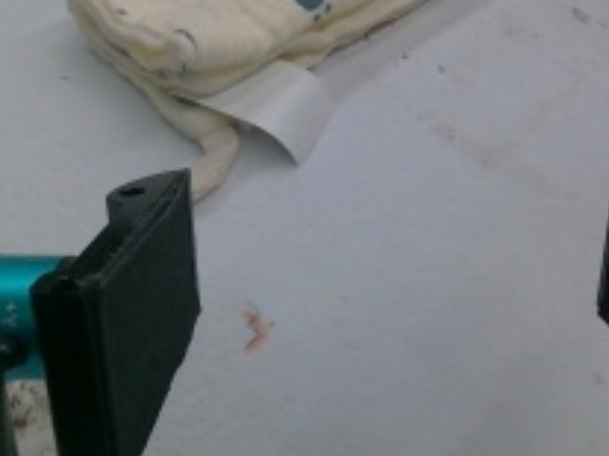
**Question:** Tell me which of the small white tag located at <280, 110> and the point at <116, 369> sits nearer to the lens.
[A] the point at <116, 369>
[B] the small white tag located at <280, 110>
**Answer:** [A]

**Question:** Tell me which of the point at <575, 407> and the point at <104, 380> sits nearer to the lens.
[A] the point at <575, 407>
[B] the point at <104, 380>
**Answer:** [B]

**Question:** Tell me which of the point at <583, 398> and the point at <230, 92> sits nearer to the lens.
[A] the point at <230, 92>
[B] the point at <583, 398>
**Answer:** [B]

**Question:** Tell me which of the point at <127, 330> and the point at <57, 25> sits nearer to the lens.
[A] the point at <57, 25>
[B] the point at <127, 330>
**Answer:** [B]

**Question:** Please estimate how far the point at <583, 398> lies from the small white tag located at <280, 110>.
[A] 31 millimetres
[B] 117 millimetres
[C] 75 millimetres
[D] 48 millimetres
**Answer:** [B]

